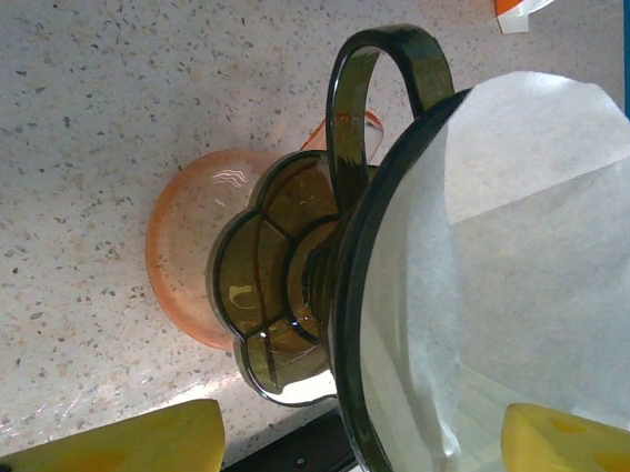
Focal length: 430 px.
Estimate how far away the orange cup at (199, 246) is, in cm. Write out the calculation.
Real size: about 9.3 cm
Endpoints: (179, 327), (224, 150)
Size in the image = sqrt((224 - 179)^2 + (327 - 150)^2) = 183 px
Distance from the camera = focal length * real size / size in the image = 430 * 9.3 / 183 = 21.9 cm
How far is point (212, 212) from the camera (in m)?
0.223
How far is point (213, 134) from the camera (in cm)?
22.2
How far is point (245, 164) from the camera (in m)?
0.233
